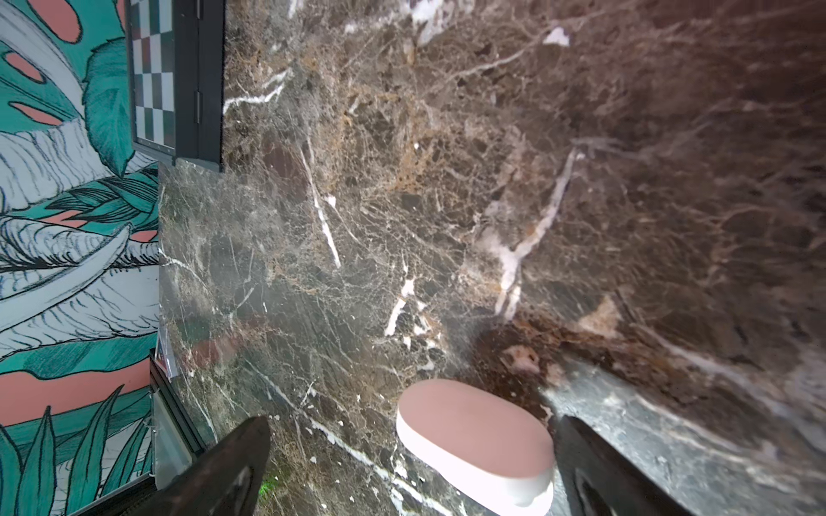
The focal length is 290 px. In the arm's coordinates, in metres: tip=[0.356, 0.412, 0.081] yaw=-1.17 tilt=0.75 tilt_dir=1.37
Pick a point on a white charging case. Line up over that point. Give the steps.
White charging case: at (477, 437)
Where the gripper would land: (449, 396)
Offset right in the picture ≈ 0.015 m
Offset up in the picture ≈ -0.008 m
Picture right, in the arm's axes = (cos(yaw), sin(yaw)) = (cos(-1.17), sin(-1.17)) = (0.390, -0.921)
Picture up, in the arm's axes = (-sin(yaw), cos(yaw)) = (0.921, 0.390)
Move = offset right · picture right + offset up · picture up = 0.015 · (0.390, -0.921) + (-0.008) · (0.921, 0.390) = (-0.002, -0.017) m
Target = tip + move = (0.356, 0.412) + (-0.002, -0.017) = (0.354, 0.395) m
Distance to move = √((-0.002)² + (-0.017)²) = 0.017 m
Lined up to begin with (within 0.02 m)? 0.017 < 0.02, so yes
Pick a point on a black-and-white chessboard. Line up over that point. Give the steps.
Black-and-white chessboard: at (153, 44)
Where the gripper would land: (449, 396)
Offset right in the picture ≈ -0.280 m
Offset up in the picture ≈ 0.222 m
Picture right, in the arm's axes = (cos(yaw), sin(yaw)) = (cos(-1.17), sin(-1.17)) = (0.390, -0.921)
Picture up, in the arm's axes = (-sin(yaw), cos(yaw)) = (0.921, 0.390)
Move = offset right · picture right + offset up · picture up = -0.280 · (0.390, -0.921) + 0.222 · (0.921, 0.390) = (0.095, 0.344) m
Target = tip + move = (0.356, 0.412) + (0.095, 0.344) = (0.451, 0.756) m
Distance to move = √(0.095² + 0.344²) = 0.357 m
Lined up to begin with (within 0.02 m)? 0.357 ≥ 0.02, so no
